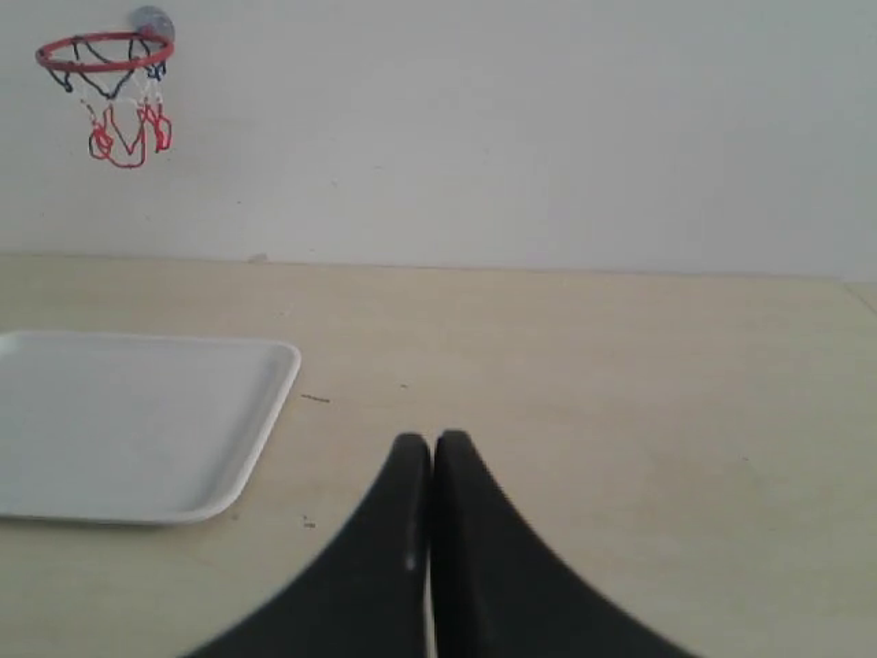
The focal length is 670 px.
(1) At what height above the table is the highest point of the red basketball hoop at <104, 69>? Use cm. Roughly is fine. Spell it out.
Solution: Twenty-two centimetres
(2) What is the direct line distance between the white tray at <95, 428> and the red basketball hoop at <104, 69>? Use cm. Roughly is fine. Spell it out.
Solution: Twenty-seven centimetres
